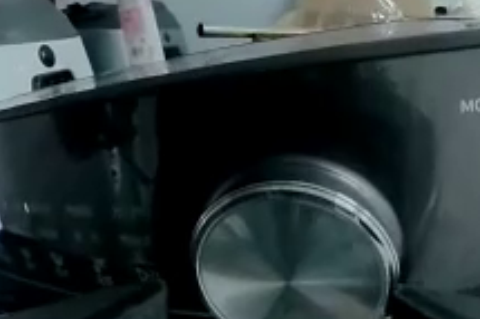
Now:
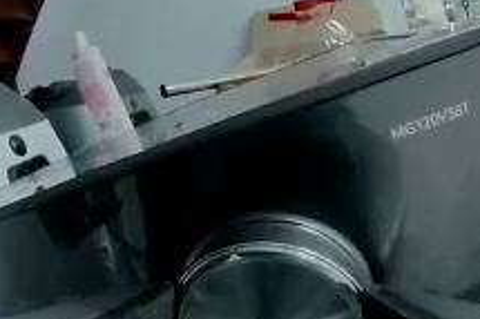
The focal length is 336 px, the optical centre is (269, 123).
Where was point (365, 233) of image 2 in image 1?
[404, 199]
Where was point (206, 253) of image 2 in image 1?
[232, 187]
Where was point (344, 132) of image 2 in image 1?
[403, 93]
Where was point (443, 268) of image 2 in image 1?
[466, 259]
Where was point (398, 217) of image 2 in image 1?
[436, 194]
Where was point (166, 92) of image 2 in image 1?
[202, 32]
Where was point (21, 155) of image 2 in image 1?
[48, 66]
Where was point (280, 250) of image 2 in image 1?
[318, 194]
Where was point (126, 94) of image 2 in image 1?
[162, 26]
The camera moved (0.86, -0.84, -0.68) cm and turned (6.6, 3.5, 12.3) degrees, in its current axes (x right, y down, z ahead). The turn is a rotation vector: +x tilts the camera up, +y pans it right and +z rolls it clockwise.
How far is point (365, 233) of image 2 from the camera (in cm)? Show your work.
Match in image 1: (404, 199)
Lens distortion: too large to triangulate
Depth by eye ≈ 10.5 cm
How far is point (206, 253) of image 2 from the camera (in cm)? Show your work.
Match in image 1: (232, 187)
Lens distortion: too large to triangulate
Depth by eye ≈ 11.4 cm
